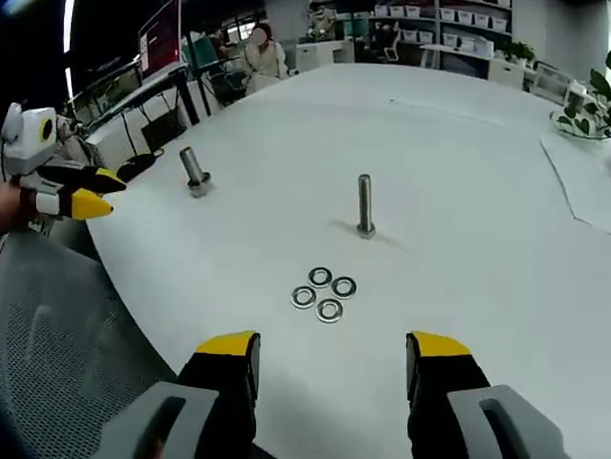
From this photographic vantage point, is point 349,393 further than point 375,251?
No

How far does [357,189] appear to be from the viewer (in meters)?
0.27

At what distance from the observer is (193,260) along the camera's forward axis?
0.24 m

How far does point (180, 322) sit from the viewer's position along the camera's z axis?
7.39 inches

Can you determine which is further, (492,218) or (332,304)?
(492,218)

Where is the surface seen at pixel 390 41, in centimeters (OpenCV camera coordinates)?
(157.3, -366.4, 353.8)

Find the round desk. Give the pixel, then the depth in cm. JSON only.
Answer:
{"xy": [482, 159], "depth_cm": 27.5}

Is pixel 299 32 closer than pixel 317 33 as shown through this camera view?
No

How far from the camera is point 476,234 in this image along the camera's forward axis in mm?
193

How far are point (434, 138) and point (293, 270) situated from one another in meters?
0.30

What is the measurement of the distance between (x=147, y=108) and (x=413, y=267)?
7.603 feet

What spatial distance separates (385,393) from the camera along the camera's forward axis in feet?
0.41

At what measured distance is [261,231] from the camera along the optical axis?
0.818 feet

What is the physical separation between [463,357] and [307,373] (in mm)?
106

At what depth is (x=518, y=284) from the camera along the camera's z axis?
0.15 metres

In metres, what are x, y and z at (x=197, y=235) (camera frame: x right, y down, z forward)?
(-0.125, 0.007, 0.264)

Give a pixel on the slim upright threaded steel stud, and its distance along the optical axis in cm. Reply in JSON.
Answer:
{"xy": [367, 207], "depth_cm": 19.9}

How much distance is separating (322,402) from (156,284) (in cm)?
19.9

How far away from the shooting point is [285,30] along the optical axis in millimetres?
4022
